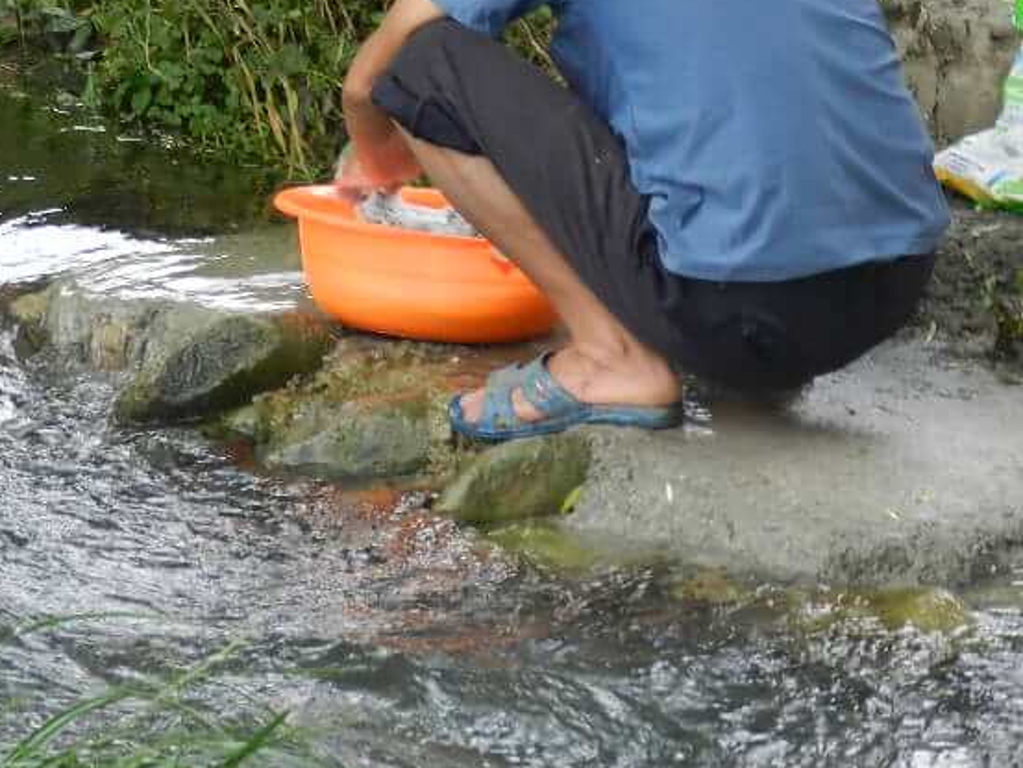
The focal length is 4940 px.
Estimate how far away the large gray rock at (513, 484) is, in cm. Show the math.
Edges: (440, 494), (590, 468)
True span ≈ 26.2 cm
Apparent span = √((590 - 440)² + (494 - 468)²) = 152 px
Depth = focal length × true span / apparent span = 4940 × 26.2 / 152 = 851.5 cm
